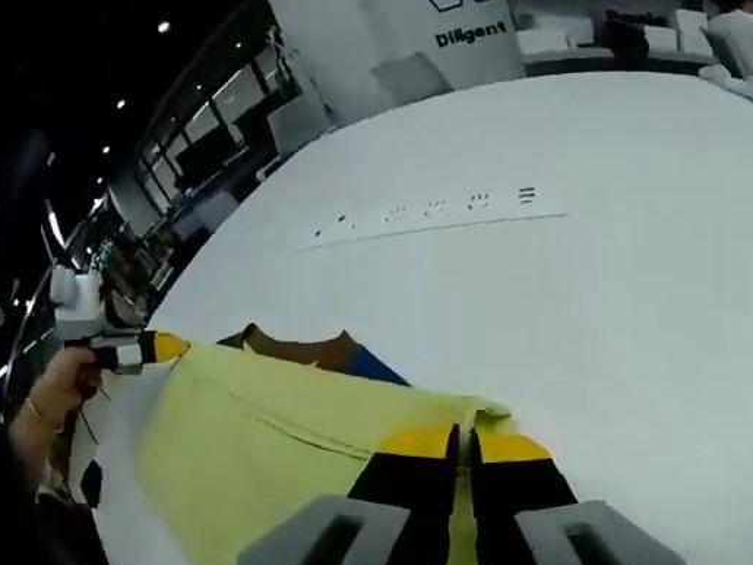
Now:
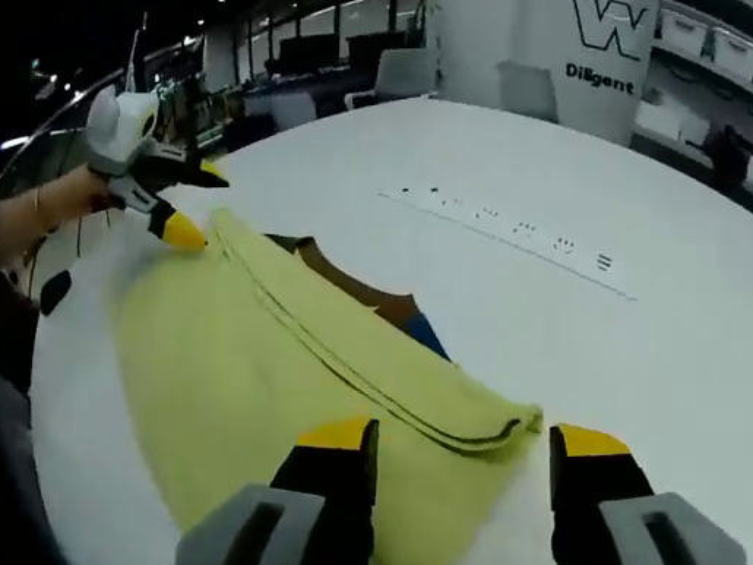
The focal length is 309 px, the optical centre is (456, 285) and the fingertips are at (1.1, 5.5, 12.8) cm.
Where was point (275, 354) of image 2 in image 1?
[256, 446]
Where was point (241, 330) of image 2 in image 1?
[228, 437]
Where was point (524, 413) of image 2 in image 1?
[468, 410]
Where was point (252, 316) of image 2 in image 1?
[232, 424]
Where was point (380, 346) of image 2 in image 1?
[331, 397]
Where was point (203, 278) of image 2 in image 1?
[187, 410]
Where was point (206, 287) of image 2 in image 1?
[193, 415]
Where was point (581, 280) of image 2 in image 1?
[508, 224]
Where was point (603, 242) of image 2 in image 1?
[519, 177]
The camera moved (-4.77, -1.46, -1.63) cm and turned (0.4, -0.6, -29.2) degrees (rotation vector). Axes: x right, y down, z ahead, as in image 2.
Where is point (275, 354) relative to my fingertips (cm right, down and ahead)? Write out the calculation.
Match in image 1: (256, 446)
Lens distortion: too large to triangulate
Depth by eye ≈ 16.7 cm
Right of the camera ≈ -11.4 cm
Down from the camera ≈ 4.4 cm
Offset = (right, down, depth) − fingertips = (-11.4, 4.4, 16.7) − (1.1, 5.5, 12.8) = (-12.5, -1.1, 3.9) cm
Is that point where the fingertips would close? no
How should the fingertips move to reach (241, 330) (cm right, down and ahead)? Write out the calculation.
Match in image 1: (228, 437)
Lens distortion: too large to triangulate
Depth by eye ≈ 17.6 cm
Right of the camera ≈ -14.9 cm
Down from the camera ≈ 3.1 cm
Offset = (right, down, depth) − fingertips = (-14.9, 3.1, 17.6) − (1.1, 5.5, 12.8) = (-16.0, -2.4, 4.8) cm
Is that point where the fingertips would close? no
